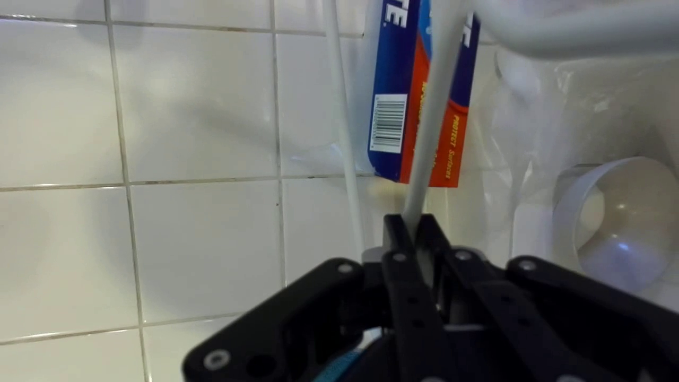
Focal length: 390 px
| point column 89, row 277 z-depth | 28.9 cm |
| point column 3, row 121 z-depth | 25.9 cm |
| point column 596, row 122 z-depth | 36.9 cm |
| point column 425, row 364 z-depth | 7.4 cm |
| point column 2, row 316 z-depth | 27.9 cm |
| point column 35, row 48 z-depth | 25.7 cm |
